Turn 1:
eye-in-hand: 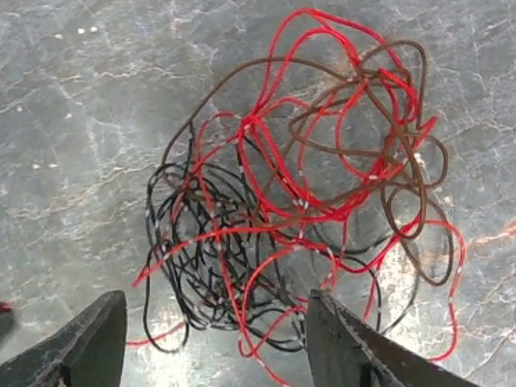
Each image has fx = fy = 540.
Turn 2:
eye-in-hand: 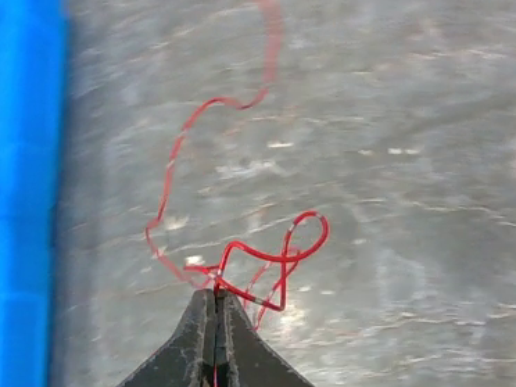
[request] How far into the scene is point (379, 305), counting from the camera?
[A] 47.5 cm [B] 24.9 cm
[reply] B
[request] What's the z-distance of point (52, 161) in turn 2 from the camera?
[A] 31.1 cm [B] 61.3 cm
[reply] A
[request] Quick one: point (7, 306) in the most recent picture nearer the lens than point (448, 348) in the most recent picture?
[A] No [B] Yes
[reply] A
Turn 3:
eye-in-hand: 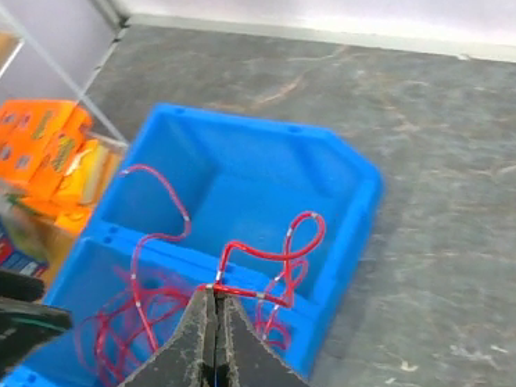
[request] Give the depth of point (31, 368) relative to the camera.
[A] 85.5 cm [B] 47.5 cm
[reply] B
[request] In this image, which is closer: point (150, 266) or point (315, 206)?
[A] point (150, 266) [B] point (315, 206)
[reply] A
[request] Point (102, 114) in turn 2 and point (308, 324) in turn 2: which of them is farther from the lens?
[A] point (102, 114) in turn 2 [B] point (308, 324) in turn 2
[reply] A
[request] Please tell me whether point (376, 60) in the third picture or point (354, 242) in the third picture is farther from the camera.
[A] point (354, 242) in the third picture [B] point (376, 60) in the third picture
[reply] B
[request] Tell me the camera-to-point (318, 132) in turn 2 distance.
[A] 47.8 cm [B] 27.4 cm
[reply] B
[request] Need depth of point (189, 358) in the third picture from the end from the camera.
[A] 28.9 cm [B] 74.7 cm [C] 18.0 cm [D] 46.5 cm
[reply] A
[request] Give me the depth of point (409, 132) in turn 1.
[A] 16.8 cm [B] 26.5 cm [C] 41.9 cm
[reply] B
